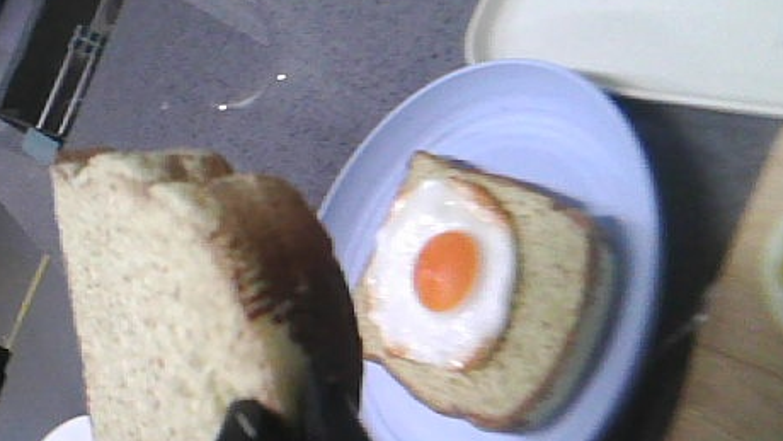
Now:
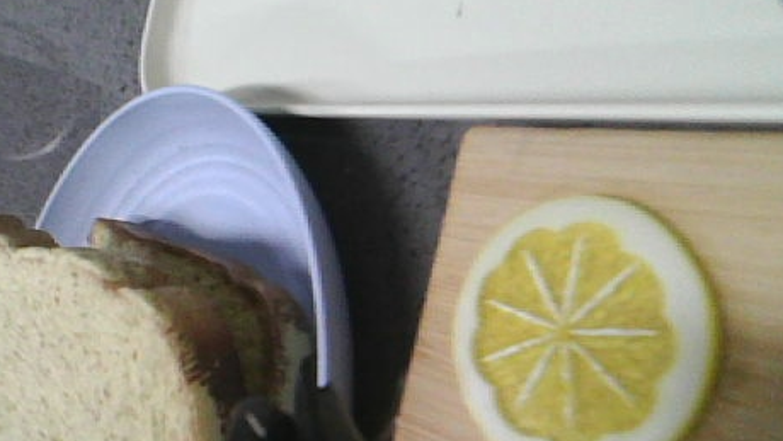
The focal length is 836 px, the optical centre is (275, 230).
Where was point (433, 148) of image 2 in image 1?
[743, 136]
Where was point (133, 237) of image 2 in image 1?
[453, 169]
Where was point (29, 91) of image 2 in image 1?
[327, 47]
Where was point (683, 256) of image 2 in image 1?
out of view
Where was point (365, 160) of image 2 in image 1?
[678, 138]
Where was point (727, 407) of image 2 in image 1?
out of view
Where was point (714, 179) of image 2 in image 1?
out of view
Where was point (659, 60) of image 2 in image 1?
out of view
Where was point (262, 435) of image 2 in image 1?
on the gripper
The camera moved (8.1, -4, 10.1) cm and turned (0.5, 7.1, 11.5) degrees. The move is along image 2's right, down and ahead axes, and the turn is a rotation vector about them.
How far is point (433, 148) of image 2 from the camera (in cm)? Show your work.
Same point in image 1: (743, 136)
Lens distortion: small
Corrected for the turn = (743, 136) rotated by (-0.5, -7.1, -11.5) degrees = (590, 72)
Shift in x = 590 - 433 = 157 px
Pixels from centre = 590 - 275 = 315 px
Depth = (focal length * move right - pixels from centre * move ahead) / shift = (836 * 8.1 - 315 * 10.1) / 157 = (6771.6 - 3181.5) / 157 = 3590.1 / 157 = 22.9 cm
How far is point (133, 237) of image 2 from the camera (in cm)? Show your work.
Same point in image 1: (453, 169)
Lens distortion: small
Corrected for the turn = (453, 169) rotated by (-0.5, -7.1, -11.5) degrees = (333, 154)
Shift in x = 333 - 133 = 200 px
Pixels from centre = 333 - 275 = 58 px
Depth = (focal length * move right - pixels from centre * move ahead) / shift = (836 * 8.1 - 58 * 10.1) / 200 = (6771.6 - 585.8) / 200 = 6185.8 / 200 = 30.9 cm
